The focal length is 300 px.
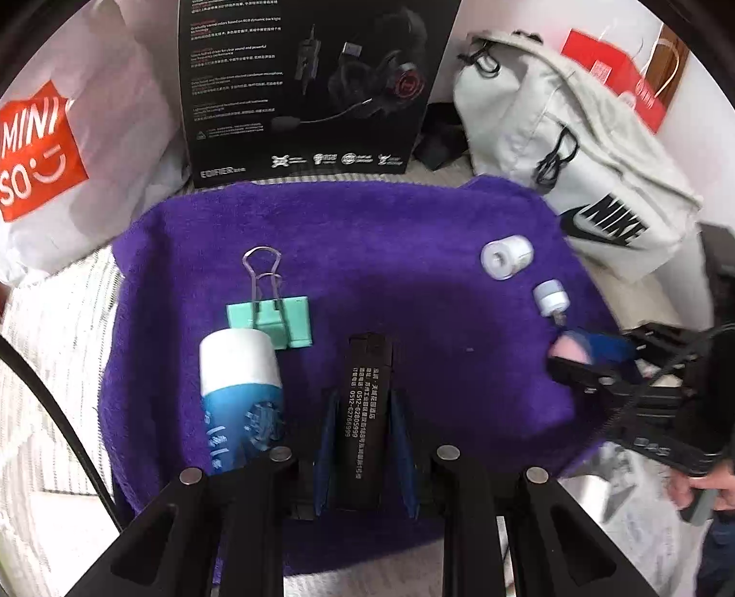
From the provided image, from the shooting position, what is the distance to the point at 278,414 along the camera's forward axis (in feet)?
0.35

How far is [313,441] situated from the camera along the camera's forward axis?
0.08 metres

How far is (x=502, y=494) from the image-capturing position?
0.201 feet

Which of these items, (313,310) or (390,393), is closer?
(390,393)

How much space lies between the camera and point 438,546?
106 mm

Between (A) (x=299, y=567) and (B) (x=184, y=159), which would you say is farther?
(B) (x=184, y=159)

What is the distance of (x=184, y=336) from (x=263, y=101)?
0.591ft

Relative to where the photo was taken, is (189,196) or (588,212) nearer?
(189,196)

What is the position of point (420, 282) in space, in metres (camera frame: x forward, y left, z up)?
(0.196, -0.035, 0.011)

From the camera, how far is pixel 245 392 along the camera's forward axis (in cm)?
10.2

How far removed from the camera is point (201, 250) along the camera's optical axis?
0.17m

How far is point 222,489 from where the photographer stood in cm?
6.2

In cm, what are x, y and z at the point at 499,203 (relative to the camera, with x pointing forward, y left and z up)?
(23.2, -11.5, 8.5)

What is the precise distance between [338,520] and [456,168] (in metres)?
0.36

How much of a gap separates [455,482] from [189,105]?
0.27 m

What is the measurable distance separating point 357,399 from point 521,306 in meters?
0.15

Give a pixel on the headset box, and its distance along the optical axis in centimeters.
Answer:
(313, 79), 17.9 centimeters

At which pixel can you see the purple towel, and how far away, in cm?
[367, 256], 19.9 cm

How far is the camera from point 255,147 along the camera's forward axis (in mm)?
213
